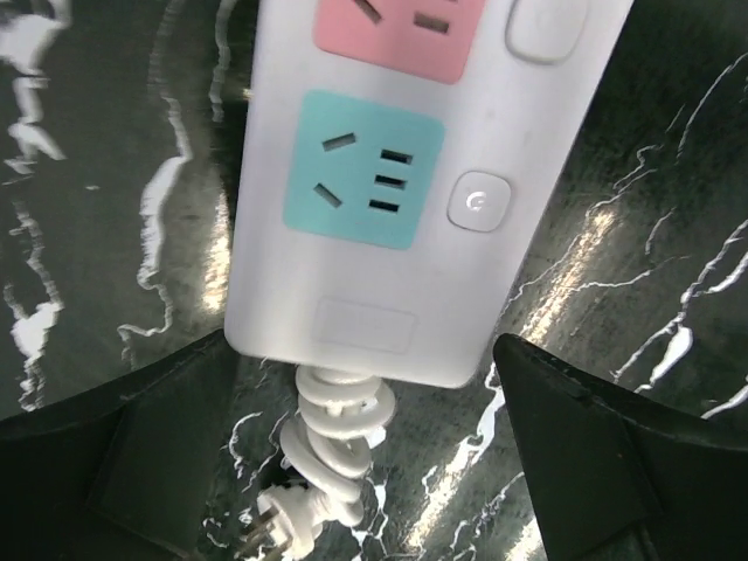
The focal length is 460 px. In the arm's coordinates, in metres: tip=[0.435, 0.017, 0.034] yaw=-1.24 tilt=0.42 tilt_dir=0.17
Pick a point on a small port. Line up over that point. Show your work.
Small port: pixel (380, 205)
Spot straight below the gripper: (369, 343)
Offset right in the image ≈ 0.001 m
Offset up in the image ≈ 0.050 m
Image right, in the arm's axes = (cos(yaw), sin(yaw)) = (cos(-1.24), sin(-1.24)) = (0.325, -0.946)
Image up, in the arm's axes = (-sin(yaw), cos(yaw)) = (0.946, 0.325)
Move = offset right · image right + offset up · image up = 0.001 · (0.325, -0.946) + 0.050 · (0.946, 0.325) = (0.048, 0.015) m
Goal = tip + move = (0.435, 0.017) + (0.048, 0.015) = (0.483, 0.032) m
Distance to move = √(0.048² + 0.015²) = 0.050 m
Lined up to begin with (within 0.02 m)? 0.050 ≥ 0.02, so no
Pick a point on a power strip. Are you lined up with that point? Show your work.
Power strip: pixel (414, 123)
Spot straight below the gripper: (369, 343)
Offset right in the image ≈ 0.009 m
Offset up in the image ≈ 0.070 m
Image right, in the arm's axes = (cos(yaw), sin(yaw)) = (cos(-1.24), sin(-1.24)) = (0.325, -0.946)
Image up, in the arm's axes = (-sin(yaw), cos(yaw)) = (0.946, 0.325)
Move = offset right · image right + offset up · image up = 0.009 · (0.325, -0.946) + 0.070 · (0.946, 0.325) = (0.069, 0.014) m
Goal = tip + move = (0.435, 0.017) + (0.069, 0.014) = (0.504, 0.031) m
Distance to move = √(0.069² + 0.014²) = 0.070 m
Lined up (within 0.02 m)? 0.070 ≥ 0.02, so no
